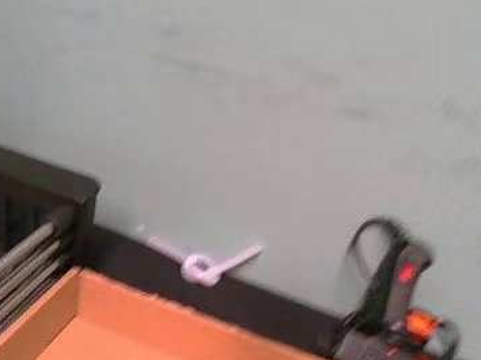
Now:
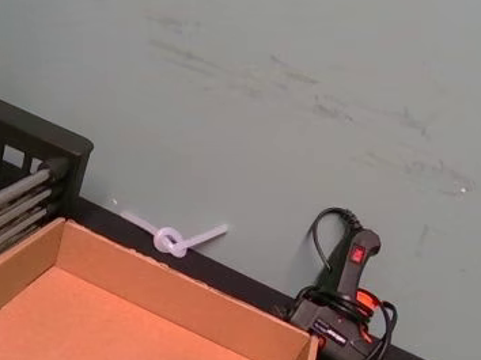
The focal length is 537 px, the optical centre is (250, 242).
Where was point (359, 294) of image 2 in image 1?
[411, 317]
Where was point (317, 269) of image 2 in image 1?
[362, 289]
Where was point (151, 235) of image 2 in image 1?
[178, 265]
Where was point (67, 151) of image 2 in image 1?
[70, 199]
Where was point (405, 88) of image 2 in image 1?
[445, 78]
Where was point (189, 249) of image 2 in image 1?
[222, 274]
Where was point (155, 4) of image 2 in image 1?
[151, 16]
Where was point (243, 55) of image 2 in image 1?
[254, 60]
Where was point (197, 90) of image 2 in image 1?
[209, 104]
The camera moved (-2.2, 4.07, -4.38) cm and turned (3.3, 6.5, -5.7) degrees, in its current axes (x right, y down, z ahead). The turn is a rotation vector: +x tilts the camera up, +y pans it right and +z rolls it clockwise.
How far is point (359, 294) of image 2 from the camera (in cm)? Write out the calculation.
In image 1: (411, 317)
Lens distortion: small
Corrected for the turn = (411, 317) rotated by (-3.3, -6.5, 5.7) degrees = (338, 359)
Disparity in y = 359 - 294 = 65 px
Pixels from centre = 359 - 242 = 117 px
Depth = (focal length · move down - pixels from centre · move ahead) / disparity = (537 · 4.07 - 117 · (-4.38)) / 65 = (2185.59 - (-512.46)) / 65 = 2698.05 / 65 = 41.5 cm
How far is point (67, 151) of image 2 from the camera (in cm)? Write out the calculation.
In image 1: (70, 199)
Lens distortion: small
Corrected for the turn = (70, 199) rotated by (-3.3, -6.5, 5.7) degrees = (4, 207)
Disparity in x = 4 - 67 = -63 px
Pixels from centre = 4 - 250 = -246 px
Depth = (focal length · move right - pixels from centre · move ahead) / disparity = (537 · (-2.2) - (-246) · (-4.38)) / (-63) = (-1181.4 - 1077.48) / (-63) = -2258.88 / (-63) = 35.9 cm
